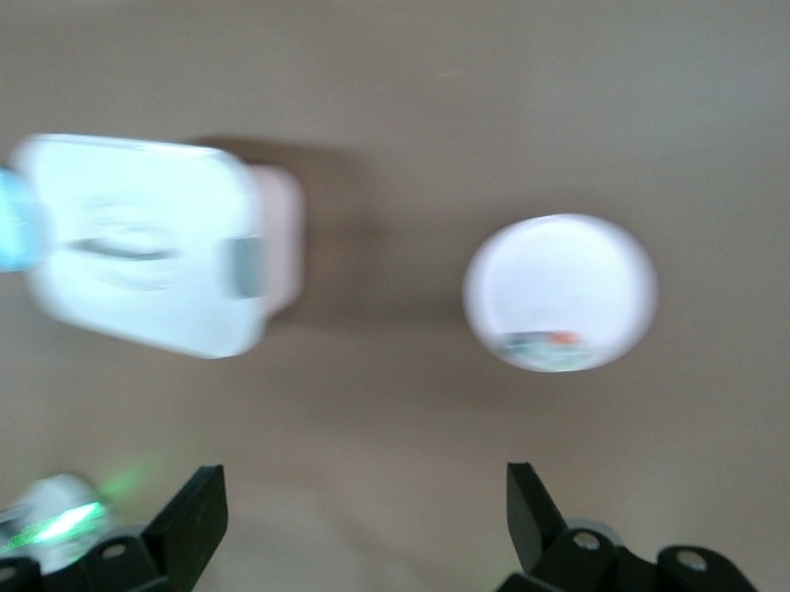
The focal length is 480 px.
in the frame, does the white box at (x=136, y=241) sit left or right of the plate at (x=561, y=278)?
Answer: left
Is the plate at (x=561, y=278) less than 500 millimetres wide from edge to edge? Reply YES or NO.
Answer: YES
